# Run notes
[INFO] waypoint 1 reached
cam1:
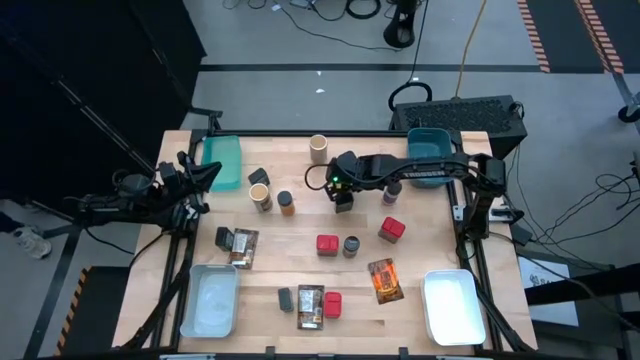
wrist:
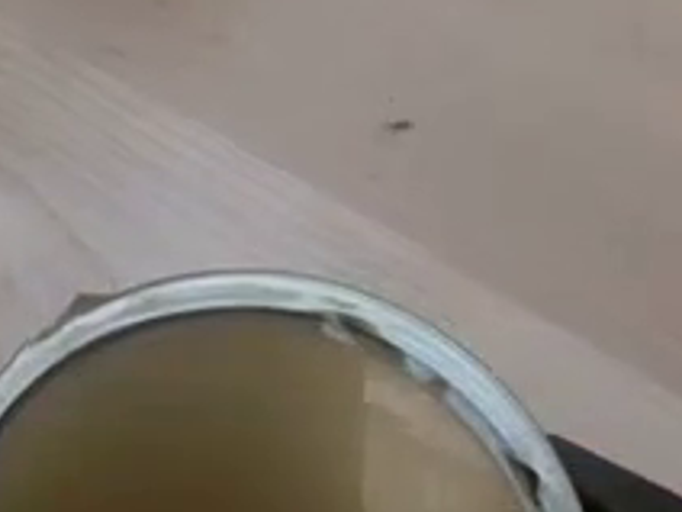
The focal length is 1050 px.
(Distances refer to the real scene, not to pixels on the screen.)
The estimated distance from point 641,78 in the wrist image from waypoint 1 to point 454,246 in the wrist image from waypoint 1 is five centimetres.
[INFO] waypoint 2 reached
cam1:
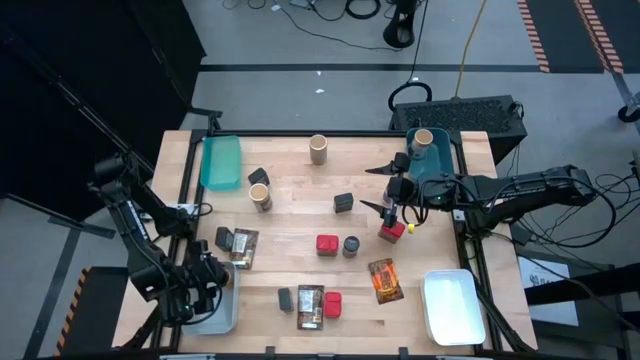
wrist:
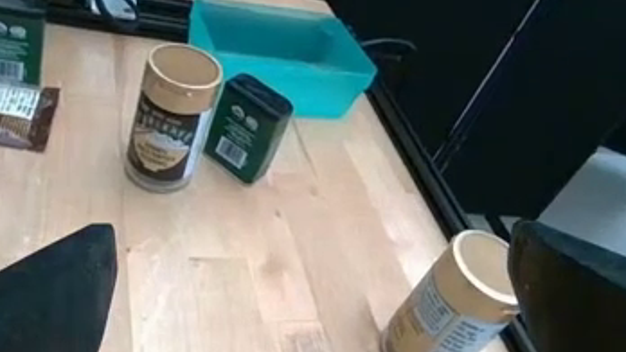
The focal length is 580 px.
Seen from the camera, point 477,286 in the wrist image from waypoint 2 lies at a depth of thirty-six centimetres.
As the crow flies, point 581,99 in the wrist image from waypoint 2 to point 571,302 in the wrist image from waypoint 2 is one hundred eighty-one centimetres.
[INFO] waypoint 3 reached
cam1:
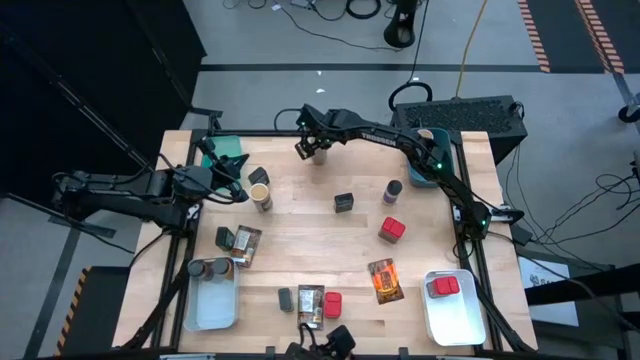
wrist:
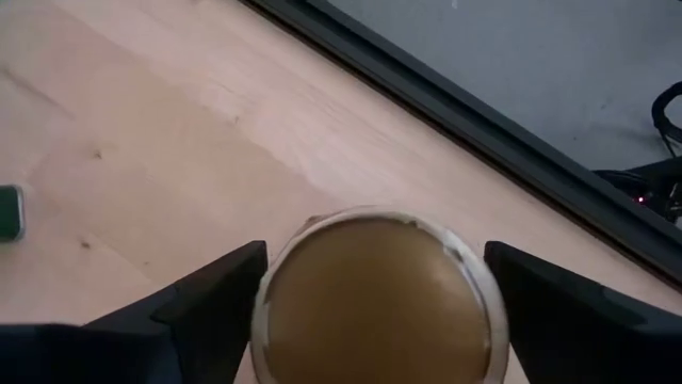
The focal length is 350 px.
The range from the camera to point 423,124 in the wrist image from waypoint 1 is twenty-two centimetres.
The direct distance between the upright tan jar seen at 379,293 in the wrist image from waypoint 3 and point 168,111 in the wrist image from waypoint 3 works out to seventeen centimetres.
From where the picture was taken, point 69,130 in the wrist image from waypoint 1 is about twenty centimetres away.
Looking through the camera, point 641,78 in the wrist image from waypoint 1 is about twenty-three centimetres away.
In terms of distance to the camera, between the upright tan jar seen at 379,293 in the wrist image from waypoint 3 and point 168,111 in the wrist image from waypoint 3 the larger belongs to point 168,111 in the wrist image from waypoint 3.
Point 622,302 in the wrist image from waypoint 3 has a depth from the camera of seven centimetres.
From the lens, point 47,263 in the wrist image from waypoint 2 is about eight centimetres away.
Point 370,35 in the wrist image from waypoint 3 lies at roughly eighteen centimetres from the camera.
